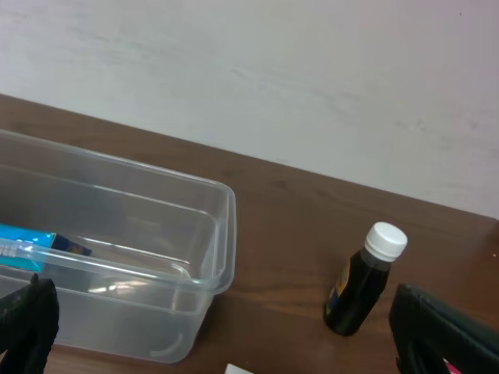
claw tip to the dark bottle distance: 24.0 centimetres
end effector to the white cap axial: 16.4 centimetres
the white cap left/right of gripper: right
